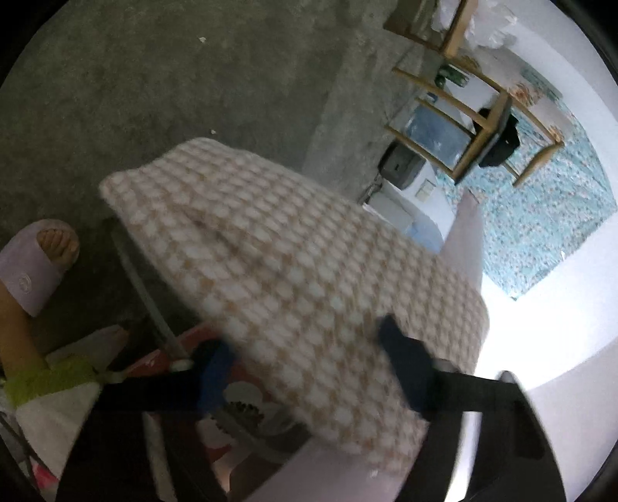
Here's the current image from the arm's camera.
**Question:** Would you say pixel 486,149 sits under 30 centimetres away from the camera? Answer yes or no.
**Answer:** No.

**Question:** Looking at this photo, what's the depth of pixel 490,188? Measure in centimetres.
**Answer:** 115

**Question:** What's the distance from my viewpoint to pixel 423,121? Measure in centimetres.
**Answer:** 108

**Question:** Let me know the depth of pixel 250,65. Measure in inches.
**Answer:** 11

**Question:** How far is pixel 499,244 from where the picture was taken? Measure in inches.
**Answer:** 50

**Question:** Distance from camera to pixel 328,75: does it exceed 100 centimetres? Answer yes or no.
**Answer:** No.

